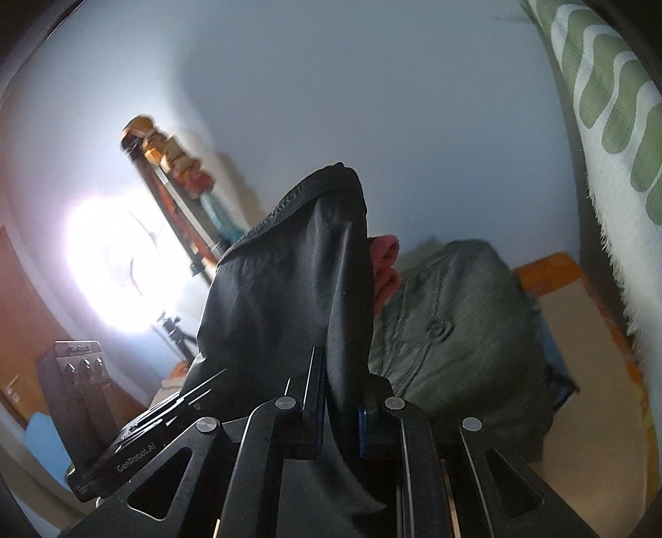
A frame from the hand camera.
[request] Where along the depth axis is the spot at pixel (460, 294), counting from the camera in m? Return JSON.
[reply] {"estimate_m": 0.216}
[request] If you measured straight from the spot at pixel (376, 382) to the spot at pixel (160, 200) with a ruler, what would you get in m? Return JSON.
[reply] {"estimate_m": 0.346}
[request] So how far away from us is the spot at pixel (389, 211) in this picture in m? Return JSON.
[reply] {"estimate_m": 0.318}
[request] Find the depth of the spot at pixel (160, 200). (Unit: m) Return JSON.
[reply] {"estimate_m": 0.275}
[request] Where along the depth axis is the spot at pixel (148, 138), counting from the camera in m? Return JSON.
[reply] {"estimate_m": 0.207}
